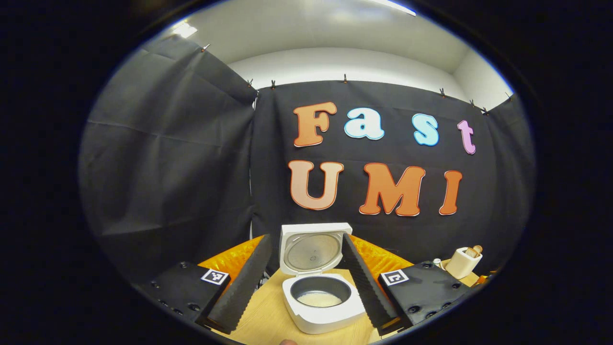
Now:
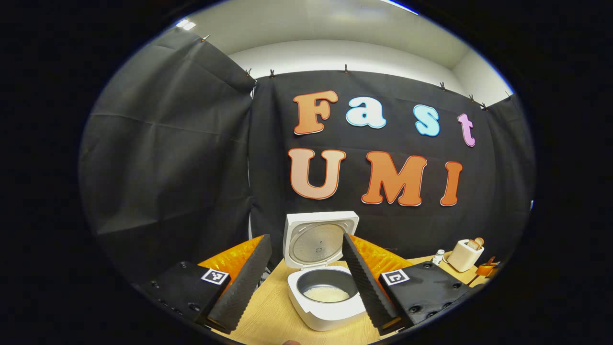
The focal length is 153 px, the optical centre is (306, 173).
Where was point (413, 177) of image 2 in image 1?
[411, 187]
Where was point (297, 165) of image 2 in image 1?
[297, 177]
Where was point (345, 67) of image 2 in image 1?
[344, 77]
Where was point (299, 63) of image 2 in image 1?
[299, 73]
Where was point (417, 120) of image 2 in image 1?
[416, 130]
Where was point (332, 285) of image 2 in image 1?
[325, 292]
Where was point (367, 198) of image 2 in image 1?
[364, 209]
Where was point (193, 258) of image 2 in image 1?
[194, 259]
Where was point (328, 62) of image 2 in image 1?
[328, 71]
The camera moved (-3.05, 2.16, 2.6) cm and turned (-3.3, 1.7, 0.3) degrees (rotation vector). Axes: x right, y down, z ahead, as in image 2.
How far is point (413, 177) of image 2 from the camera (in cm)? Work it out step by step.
In image 1: (411, 187)
Lens distortion: too large to triangulate
Depth by eye ≈ 68.7 cm
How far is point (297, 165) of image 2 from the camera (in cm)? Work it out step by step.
In image 1: (297, 177)
Lens distortion: small
Without the rotation = (297, 177) rotated by (3.3, -1.7, -0.3) degrees = (292, 168)
Shift in x = 292 - 297 = -5 px, too small to triangulate
Depth by eye ≈ 86.6 cm
